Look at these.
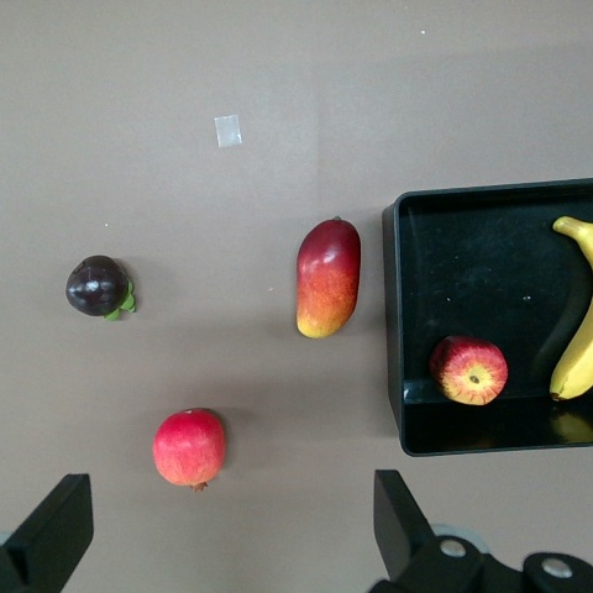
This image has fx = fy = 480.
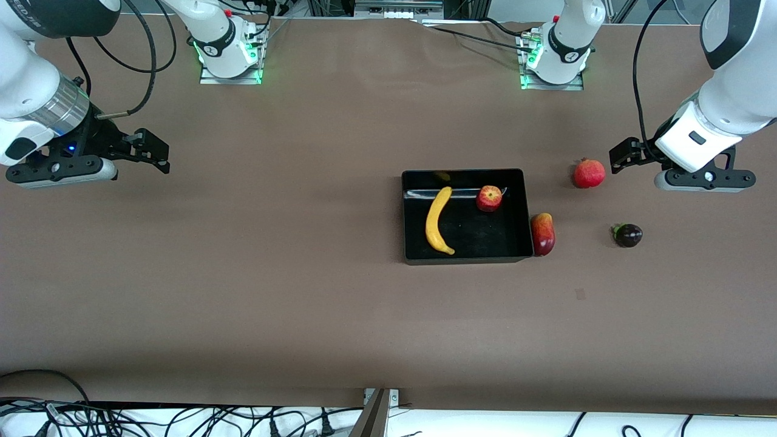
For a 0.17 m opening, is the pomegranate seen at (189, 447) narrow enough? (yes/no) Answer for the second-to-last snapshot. Yes
